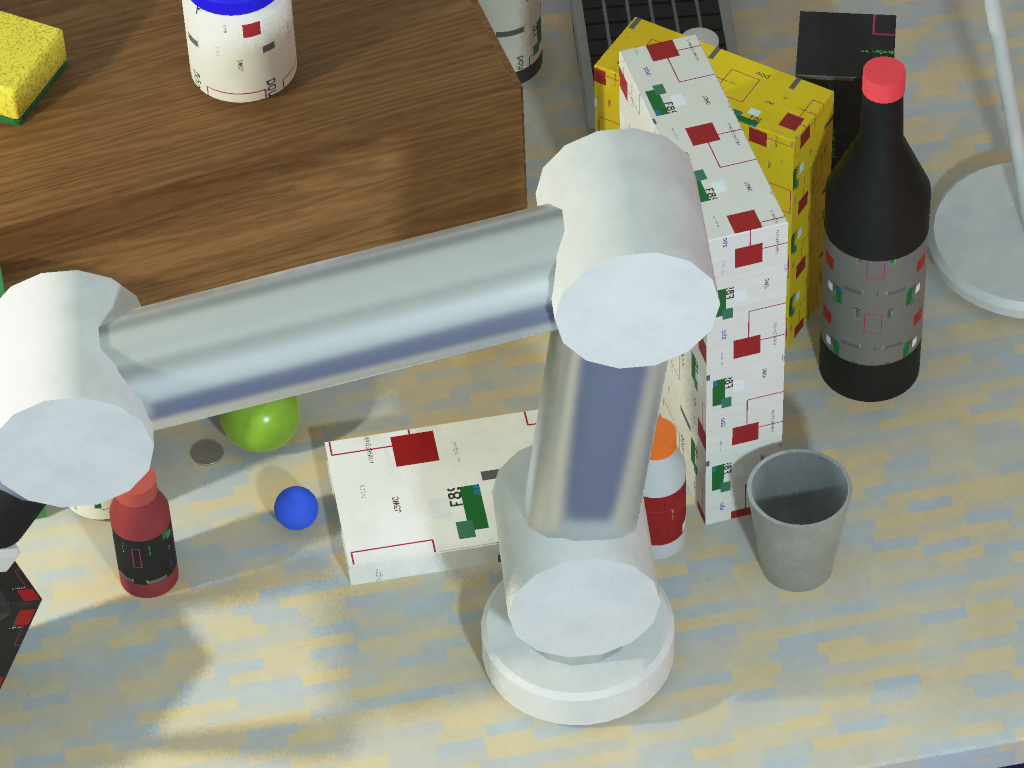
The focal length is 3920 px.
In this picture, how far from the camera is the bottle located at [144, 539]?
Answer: 278cm
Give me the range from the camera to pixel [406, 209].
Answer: 289cm
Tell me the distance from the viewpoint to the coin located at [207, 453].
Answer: 292cm
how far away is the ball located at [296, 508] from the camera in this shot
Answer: 284cm
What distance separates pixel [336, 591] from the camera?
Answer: 282cm
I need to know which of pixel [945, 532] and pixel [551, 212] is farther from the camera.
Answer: pixel [945, 532]
